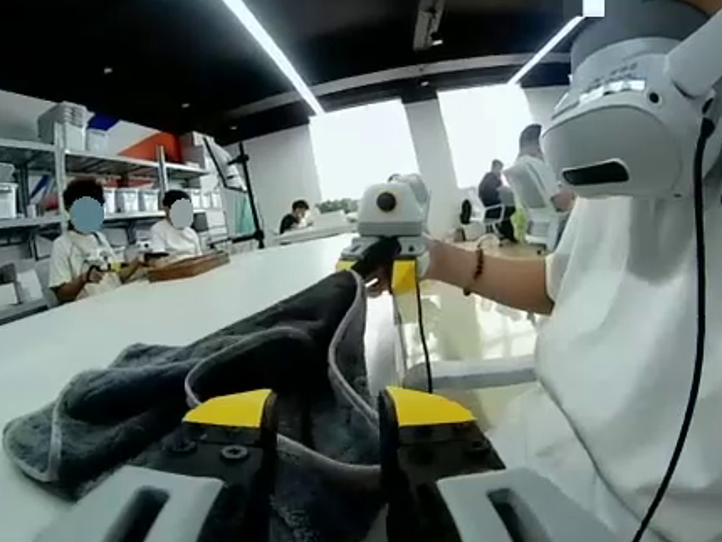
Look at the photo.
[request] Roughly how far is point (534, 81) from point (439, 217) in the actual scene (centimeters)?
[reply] about 325.3cm
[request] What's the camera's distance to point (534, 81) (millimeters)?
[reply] about 5368mm
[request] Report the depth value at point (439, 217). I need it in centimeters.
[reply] about 604.1cm
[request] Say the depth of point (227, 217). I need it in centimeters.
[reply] about 530.5cm
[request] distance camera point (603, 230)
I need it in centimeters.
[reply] about 27.2cm
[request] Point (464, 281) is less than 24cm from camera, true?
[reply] no
